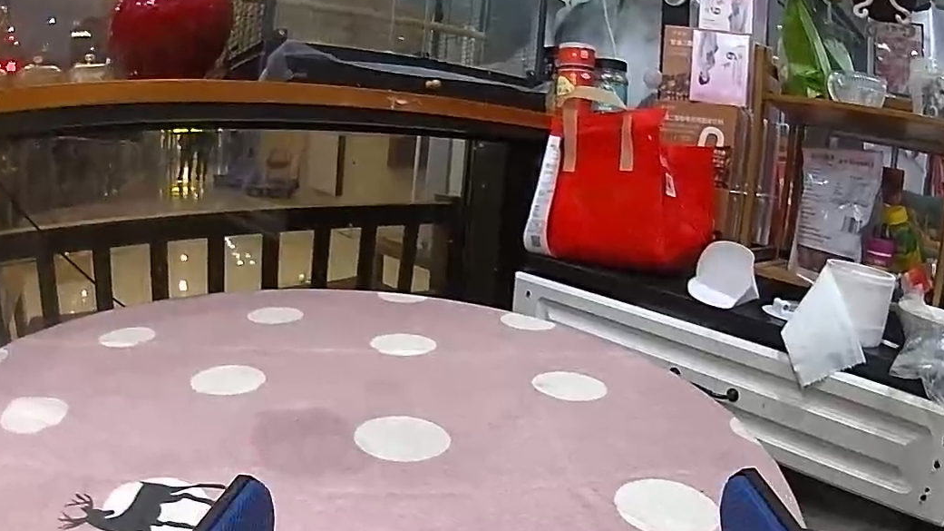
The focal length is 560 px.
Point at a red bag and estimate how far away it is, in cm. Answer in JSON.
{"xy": [620, 200], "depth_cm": 85.2}
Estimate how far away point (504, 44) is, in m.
1.099
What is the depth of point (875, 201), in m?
0.707
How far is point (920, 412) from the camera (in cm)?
51.4
